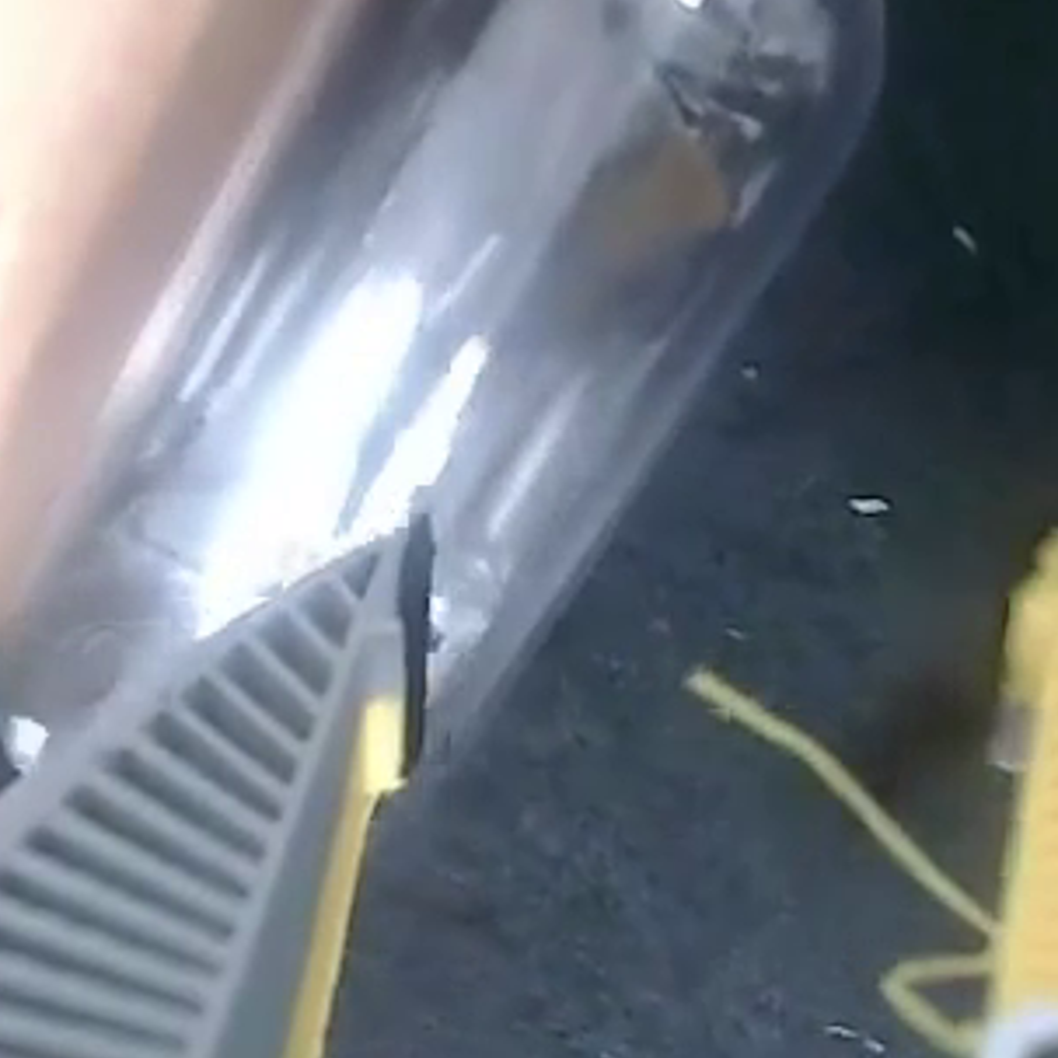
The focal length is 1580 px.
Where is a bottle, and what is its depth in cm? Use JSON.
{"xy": [591, 75], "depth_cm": 13.4}
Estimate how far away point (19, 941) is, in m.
0.086
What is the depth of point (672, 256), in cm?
14.5
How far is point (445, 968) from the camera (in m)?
0.182
